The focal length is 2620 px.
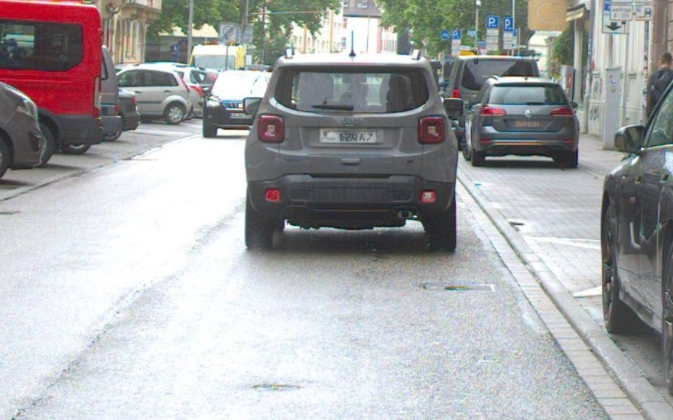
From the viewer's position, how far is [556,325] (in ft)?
52.0

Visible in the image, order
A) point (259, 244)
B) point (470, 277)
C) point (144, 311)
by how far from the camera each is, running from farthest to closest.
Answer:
point (259, 244) → point (470, 277) → point (144, 311)

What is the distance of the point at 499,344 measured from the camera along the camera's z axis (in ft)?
47.8

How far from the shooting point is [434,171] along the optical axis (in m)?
21.2

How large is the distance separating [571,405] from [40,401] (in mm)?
2435

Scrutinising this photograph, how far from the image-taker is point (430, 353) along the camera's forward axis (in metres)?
14.1

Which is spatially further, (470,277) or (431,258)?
(431,258)

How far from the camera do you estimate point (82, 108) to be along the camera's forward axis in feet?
127

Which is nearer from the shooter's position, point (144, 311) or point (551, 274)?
point (144, 311)

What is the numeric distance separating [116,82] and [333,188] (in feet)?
59.0

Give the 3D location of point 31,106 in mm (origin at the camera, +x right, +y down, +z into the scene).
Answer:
(-3836, -1299, 33089)

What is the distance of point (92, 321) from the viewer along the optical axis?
15.5 m

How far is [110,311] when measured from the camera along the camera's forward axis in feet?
52.5

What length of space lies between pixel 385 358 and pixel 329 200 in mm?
7364

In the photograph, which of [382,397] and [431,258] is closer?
[382,397]

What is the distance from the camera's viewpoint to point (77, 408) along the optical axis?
38.2ft

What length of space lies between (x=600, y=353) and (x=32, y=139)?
19.6 metres

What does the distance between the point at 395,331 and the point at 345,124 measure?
6292mm

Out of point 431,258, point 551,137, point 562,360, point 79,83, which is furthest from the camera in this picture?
point 551,137

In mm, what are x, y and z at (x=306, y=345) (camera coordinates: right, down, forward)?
(-165, 738, 14425)

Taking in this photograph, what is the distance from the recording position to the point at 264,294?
691 inches

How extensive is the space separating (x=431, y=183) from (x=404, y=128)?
0.50 meters

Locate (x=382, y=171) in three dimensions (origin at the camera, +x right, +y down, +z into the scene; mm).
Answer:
(374, -312, 21146)
